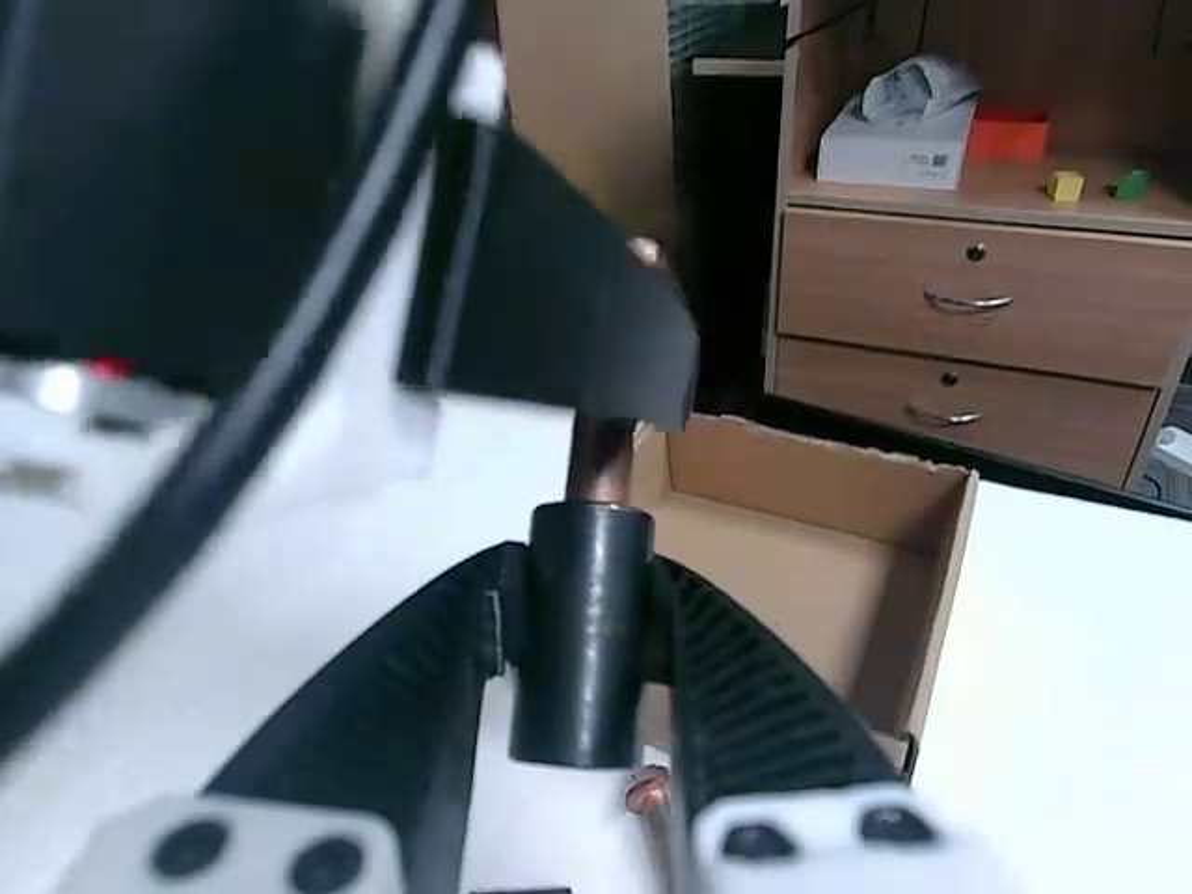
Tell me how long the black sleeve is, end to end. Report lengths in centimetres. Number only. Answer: 3.9
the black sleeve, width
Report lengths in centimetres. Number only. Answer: 1.8
